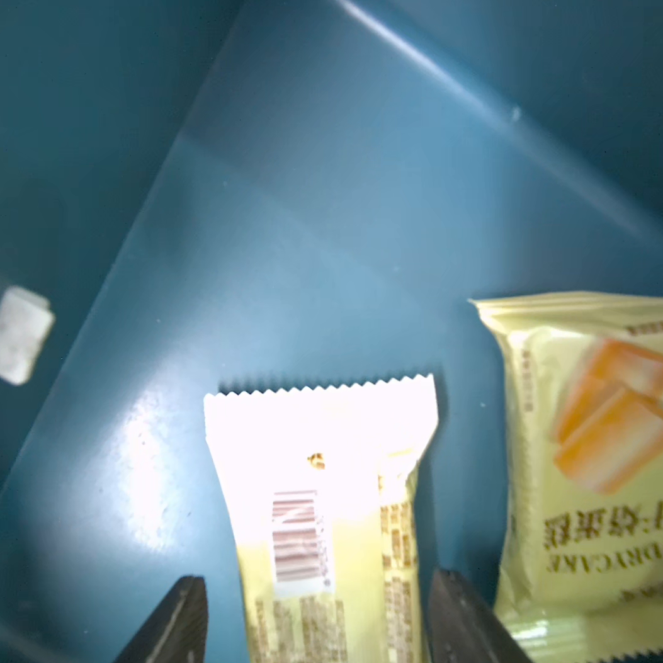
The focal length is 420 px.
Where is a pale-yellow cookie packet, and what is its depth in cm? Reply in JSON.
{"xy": [612, 362], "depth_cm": 9.3}
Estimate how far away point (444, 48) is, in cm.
10.2
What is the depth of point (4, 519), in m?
0.12
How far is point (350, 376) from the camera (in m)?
0.11
